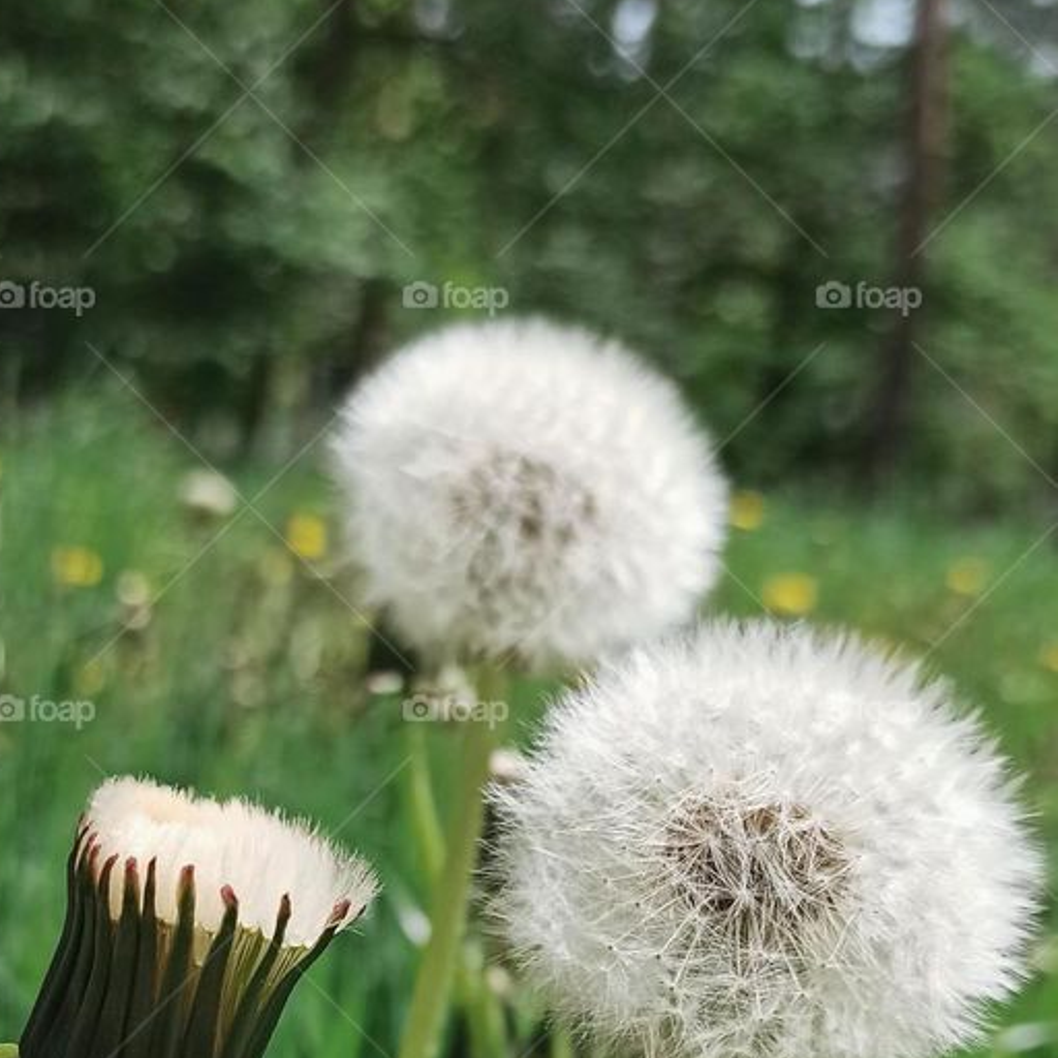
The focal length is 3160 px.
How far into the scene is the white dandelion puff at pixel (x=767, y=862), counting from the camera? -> About 26.6 centimetres from the camera.
